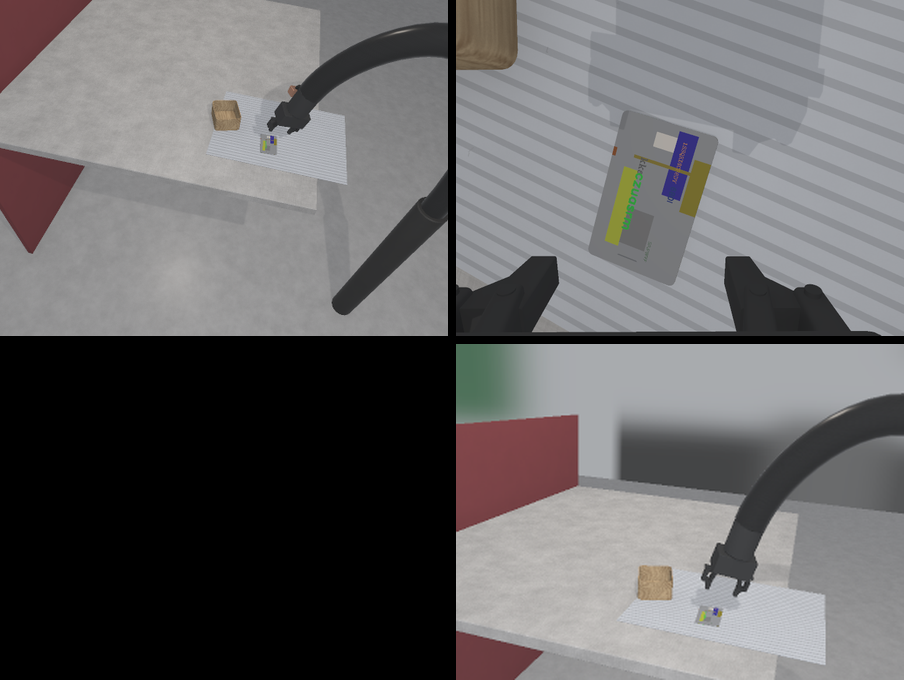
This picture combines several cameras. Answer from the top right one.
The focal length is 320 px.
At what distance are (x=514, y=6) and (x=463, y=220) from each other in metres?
0.14

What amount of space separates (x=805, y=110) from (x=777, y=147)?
2.1 cm

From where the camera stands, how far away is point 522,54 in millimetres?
182

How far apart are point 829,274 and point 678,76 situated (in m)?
0.12

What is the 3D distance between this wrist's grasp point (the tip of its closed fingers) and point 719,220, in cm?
6.7

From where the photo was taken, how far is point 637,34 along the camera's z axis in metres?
0.17

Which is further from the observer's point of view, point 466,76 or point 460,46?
point 466,76

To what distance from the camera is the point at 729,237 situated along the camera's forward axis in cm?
16.6

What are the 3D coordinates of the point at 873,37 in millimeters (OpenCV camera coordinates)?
(86, -58, 141)

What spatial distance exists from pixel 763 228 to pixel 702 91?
0.08m

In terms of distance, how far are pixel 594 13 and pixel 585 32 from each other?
11 mm

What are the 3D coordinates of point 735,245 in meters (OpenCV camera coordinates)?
(0.029, 0.041, 0.166)

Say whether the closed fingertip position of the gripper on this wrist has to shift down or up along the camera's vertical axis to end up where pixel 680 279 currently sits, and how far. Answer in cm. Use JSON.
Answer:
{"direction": "down", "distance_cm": 2.6}

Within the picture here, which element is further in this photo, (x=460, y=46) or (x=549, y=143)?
(x=549, y=143)

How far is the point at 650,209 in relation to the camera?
0.568 feet

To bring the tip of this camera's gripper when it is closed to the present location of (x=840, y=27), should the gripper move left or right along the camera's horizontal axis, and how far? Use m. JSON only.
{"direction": "right", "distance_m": 0.086}

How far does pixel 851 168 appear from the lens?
0.489ft

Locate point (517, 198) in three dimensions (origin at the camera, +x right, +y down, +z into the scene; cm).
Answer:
(-9.9, 1.8, 19.3)

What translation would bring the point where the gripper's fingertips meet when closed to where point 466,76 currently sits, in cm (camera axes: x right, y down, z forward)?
(-11.6, -9.1, 8.3)

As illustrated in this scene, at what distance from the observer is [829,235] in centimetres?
15.5

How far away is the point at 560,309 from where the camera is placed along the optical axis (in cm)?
19.4

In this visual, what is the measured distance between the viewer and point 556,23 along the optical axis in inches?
6.88

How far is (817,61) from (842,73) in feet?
0.04

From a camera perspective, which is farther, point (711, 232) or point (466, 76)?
point (466, 76)

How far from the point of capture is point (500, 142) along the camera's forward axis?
191mm
